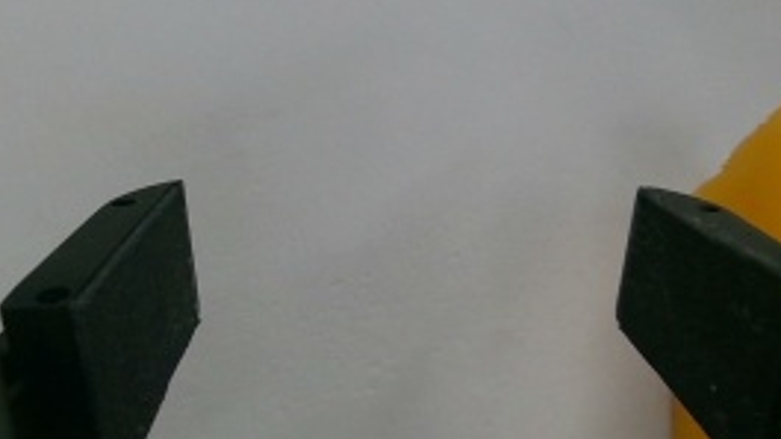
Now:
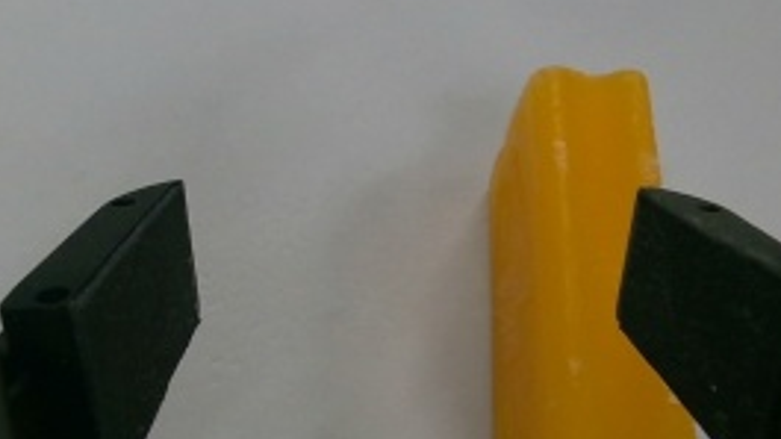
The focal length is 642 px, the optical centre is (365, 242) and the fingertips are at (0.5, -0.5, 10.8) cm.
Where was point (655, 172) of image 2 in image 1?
out of view
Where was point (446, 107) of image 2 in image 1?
[628, 137]
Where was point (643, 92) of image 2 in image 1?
out of view
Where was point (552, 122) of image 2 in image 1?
out of view
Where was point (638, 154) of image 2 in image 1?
out of view
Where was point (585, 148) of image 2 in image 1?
out of view
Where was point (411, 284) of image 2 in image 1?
[584, 312]
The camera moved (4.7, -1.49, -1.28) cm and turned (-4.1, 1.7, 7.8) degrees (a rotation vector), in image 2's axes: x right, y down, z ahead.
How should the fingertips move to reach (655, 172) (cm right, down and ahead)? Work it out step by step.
Same point in image 1: out of view, so can't triangulate
Depth by eye ~ 14.7 cm
Right of the camera = (x - centre x) * depth / focal length = (655 - 365) * 14.7 / 642 = 6.6 cm
Down from the camera = (y - centre y) * depth / focal length = (172 - 242) * 14.7 / 642 = -1.6 cm
From the fingertips = (right, down, depth) - fingertips = (6.6, -1.6, 14.7) - (0.5, -0.5, 10.8) = (6.1, -1.1, 3.9) cm
Would closing now pinch that exact spot? no
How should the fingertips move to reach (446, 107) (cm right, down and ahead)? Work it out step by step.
Same point in image 1: (628, 137)
Lens distortion: small
Without the rotation = (628, 137) rotated by (4.1, -1.7, -7.8) degrees = (590, 57)
Shift in x = 590 - 446 = 144 px
Pixels from centre = 590 - 365 = 225 px
Depth = (focal length * move right - pixels from centre * move ahead) / shift = (642 * 4.7 - 225 * (-1.28)) / 144 = (3017.4 - (-288)) / 144 = 3305.4 / 144 = 23.0 cm
Right of the camera = (x - centre x) * depth / focal length = (446 - 365) * 23.0 / 642 = 2.9 cm
Down from the camera = (y - centre y) * depth / focal length = (107 - 242) * 23.0 / 642 = -4.8 cm
From the fingertips = (right, down, depth) - fingertips = (2.9, -4.8, 23.0) - (0.5, -0.5, 10.8) = (2.4, -4.3, 12.2) cm
Would closing now pinch that exact spot? no
